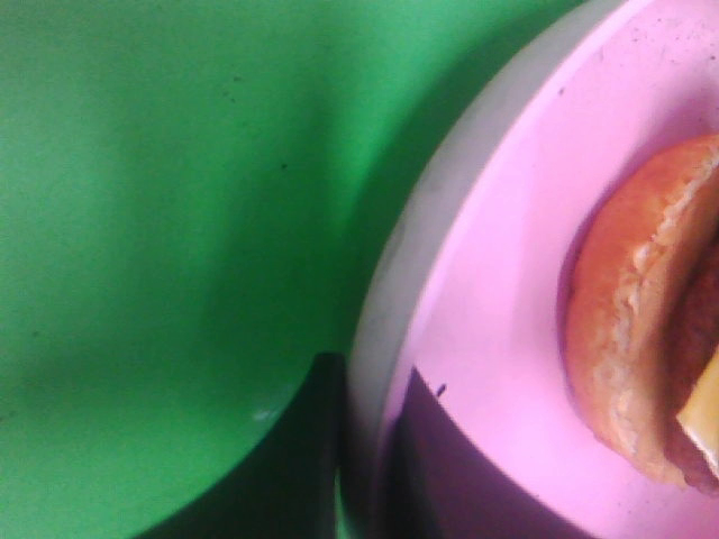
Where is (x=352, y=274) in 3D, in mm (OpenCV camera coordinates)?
(-2, 6, 125)

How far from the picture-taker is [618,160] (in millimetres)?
145

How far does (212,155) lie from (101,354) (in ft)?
0.140

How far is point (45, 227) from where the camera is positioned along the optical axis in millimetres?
97

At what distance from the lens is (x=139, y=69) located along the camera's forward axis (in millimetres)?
97

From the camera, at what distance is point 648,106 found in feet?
0.466

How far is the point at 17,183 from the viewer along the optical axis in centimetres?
9.4

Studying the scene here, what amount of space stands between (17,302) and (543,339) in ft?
0.399

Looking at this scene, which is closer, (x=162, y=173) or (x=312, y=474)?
(x=312, y=474)

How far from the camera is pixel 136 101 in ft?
0.321

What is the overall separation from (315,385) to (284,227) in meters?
0.034

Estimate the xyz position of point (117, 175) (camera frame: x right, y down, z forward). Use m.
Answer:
(-0.043, -0.013, 0.100)

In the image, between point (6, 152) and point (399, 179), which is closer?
point (6, 152)

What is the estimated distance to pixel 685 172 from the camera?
5.44 inches

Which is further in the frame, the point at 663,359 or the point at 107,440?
the point at 663,359

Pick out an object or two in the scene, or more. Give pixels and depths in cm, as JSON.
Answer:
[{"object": "plate", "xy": [494, 282], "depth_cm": 13.8}]

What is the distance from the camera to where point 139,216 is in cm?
10.3

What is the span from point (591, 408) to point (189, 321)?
0.108 meters
